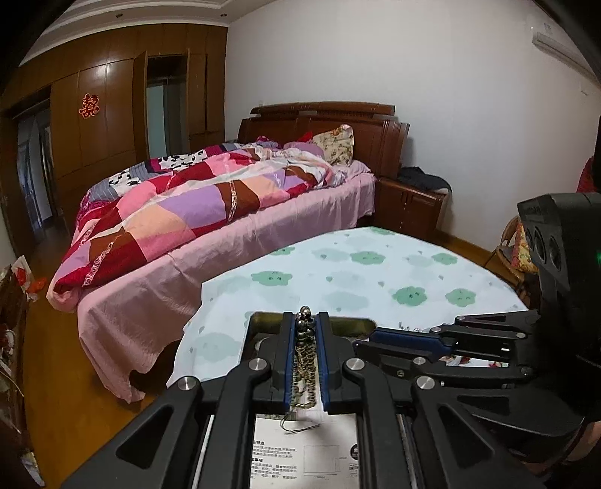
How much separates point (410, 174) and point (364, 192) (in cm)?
47.8

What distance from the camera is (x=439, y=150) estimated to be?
1512mm

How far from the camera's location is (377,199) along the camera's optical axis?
1.694m

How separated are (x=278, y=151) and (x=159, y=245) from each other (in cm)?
131.4

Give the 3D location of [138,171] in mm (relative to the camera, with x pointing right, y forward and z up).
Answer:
(-1339, 1434, 717)

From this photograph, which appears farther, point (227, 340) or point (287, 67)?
point (287, 67)

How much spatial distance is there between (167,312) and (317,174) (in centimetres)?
111.4

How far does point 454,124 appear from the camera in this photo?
132.2 centimetres

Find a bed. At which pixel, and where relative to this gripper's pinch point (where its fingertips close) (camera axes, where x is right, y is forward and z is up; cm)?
(225,233), offset (-30.2, 73.2, 13.6)

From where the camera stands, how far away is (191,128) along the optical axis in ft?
8.584

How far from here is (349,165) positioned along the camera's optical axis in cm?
167.5

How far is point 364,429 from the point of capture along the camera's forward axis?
5.1cm

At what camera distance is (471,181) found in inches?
56.58

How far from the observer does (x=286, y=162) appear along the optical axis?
1422mm

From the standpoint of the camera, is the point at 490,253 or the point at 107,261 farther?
the point at 490,253

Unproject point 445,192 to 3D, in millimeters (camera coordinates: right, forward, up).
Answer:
(1071, 1446, 499)

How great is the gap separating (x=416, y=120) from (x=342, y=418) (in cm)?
208.9

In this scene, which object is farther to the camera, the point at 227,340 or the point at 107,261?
the point at 107,261

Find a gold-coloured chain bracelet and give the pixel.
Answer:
(304, 360)
